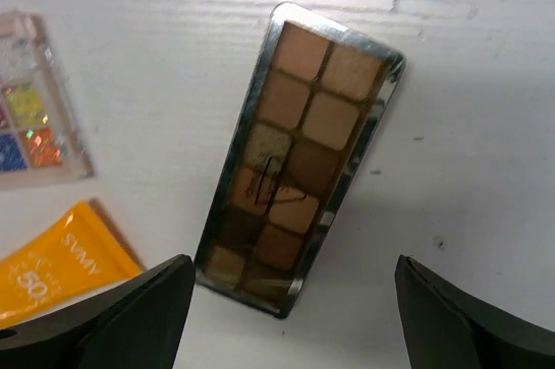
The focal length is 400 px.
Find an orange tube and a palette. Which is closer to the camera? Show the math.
Orange tube: at (76, 258), depth ≈ 19.3 cm
Palette: at (325, 80), depth ≈ 15.3 cm
Compare the depths: 15.3 < 19.3
Answer: palette
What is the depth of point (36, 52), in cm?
16.7
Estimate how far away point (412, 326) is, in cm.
13.0
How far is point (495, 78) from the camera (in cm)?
15.0
